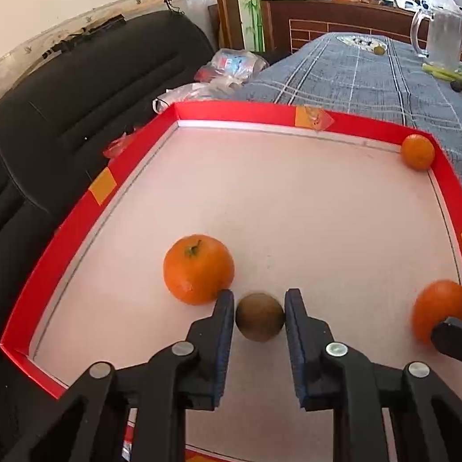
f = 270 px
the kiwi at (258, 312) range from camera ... 4 inches
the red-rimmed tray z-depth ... 7 inches
